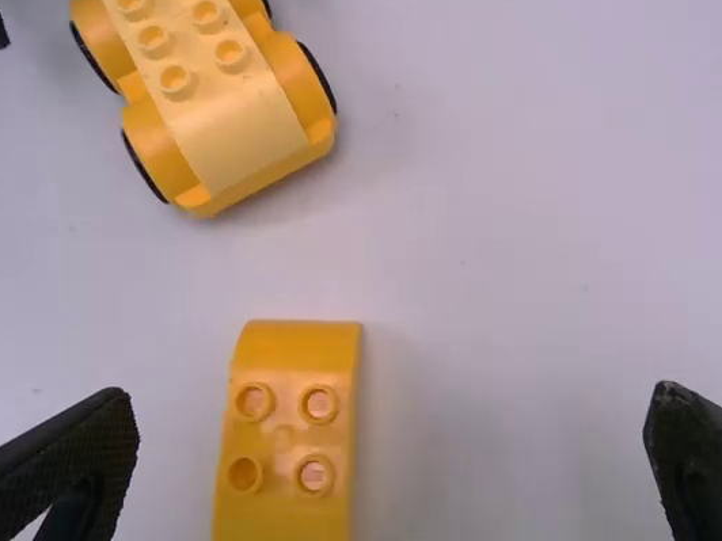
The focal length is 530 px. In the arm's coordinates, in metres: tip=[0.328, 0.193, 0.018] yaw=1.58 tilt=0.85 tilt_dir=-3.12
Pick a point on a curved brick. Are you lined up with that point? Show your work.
Curved brick: at (291, 434)
Going straight down, the gripper lands at: (394, 426)
Offset right in the picture: about -0.024 m
Offset up in the picture: about -0.002 m
Picture right, in the arm's axes = (cos(yaw), sin(yaw)) = (cos(1.58), sin(1.58)) = (-0.009, 1.000)
Picture up, in the arm's axes = (-sin(yaw), cos(yaw)) = (-1.000, -0.009)
Move = offset right * picture right + offset up * picture up = -0.024 * (-0.009, 1.000) + (-0.002) * (-1.000, -0.009) = (0.002, -0.024) m
New position = tip + move = (0.328, 0.193) + (0.002, -0.024) = (0.330, 0.169) m
Distance to move = sqrt(0.002^2 + (-0.024)^2) = 0.024 m
Lined up (within 0.02 m)? 0.024 >= 0.02, so no
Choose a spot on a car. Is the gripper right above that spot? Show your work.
Car: at (201, 73)
Going straight down, the gripper lands at: (394, 426)
Offset right in the picture: about -0.051 m
Offset up in the picture: about 0.089 m
Picture right, in the arm's axes = (cos(yaw), sin(yaw)) = (cos(1.58), sin(1.58)) = (-0.009, 1.000)
Picture up, in the arm's axes = (-sin(yaw), cos(yaw)) = (-1.000, -0.009)
Move = offset right * picture right + offset up * picture up = -0.051 * (-0.009, 1.000) + 0.089 * (-1.000, -0.009) = (-0.089, -0.052) m
New position = tip + move = (0.328, 0.193) + (-0.089, -0.052) = (0.239, 0.141) m
Distance to move = sqrt((-0.089)^2 + (-0.052)^2) = 0.103 m
Lined up (within 0.02 m)? 0.103 >= 0.02, so no
